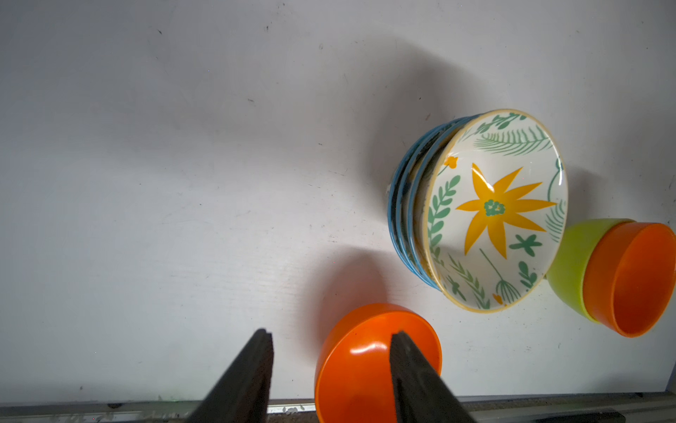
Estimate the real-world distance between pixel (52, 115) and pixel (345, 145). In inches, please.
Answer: 7.9 in
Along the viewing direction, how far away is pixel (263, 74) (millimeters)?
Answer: 185 mm
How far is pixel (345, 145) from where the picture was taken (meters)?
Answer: 0.211 m
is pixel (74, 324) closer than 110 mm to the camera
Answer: no
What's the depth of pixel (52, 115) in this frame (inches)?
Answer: 6.1 in
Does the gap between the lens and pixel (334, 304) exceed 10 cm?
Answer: yes
